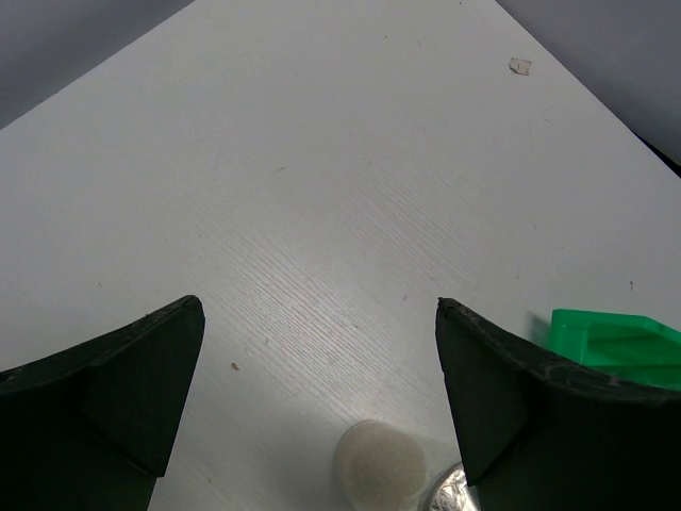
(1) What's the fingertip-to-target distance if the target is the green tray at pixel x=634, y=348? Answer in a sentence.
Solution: The gap from the gripper tips to the green tray at pixel x=634, y=348 is around 357 millimetres.
